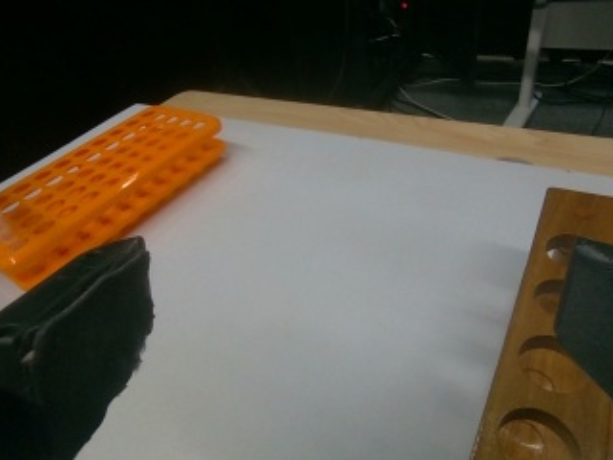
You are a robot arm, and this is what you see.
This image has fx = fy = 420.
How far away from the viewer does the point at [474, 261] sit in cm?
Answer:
29.4 centimeters
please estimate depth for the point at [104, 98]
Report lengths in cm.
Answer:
124.1 centimeters
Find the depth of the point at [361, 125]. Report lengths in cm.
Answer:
51.6 centimeters
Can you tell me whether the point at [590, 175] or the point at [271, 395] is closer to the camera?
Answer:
the point at [271, 395]
